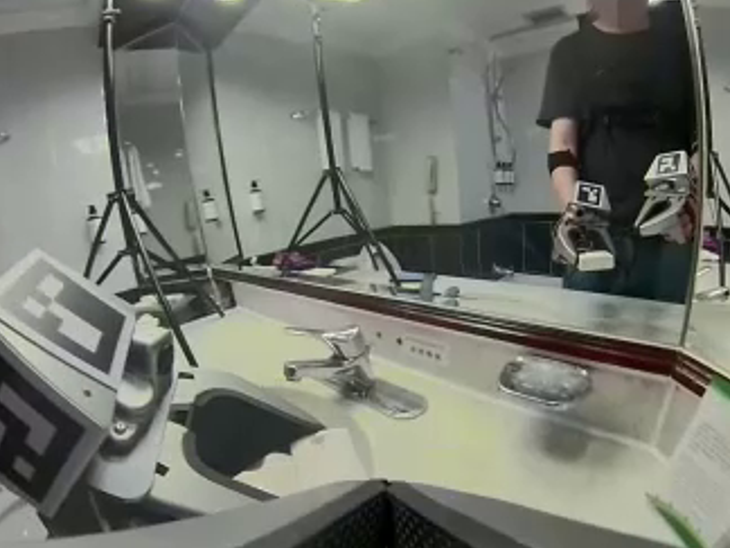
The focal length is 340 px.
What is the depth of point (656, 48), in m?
0.60
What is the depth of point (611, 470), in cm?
32.9
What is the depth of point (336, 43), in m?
1.81
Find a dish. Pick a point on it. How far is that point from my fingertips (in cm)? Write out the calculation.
Where the fingertips would meet: at (373, 466), depth ~ 10.7 cm
Dish: at (544, 382), depth ~ 38.4 cm
Ahead = object depth - fingertip depth = 38.4 - 10.7 = 27.7 cm
Right of the fingertips ~ 18.7 cm
Down from the fingertips ~ 3.7 cm
Distance = sqrt(ahead**2 + right**2 + down**2) = sqrt(27.7**2 + 18.7**2 + 3.7**2) = 33.6 cm
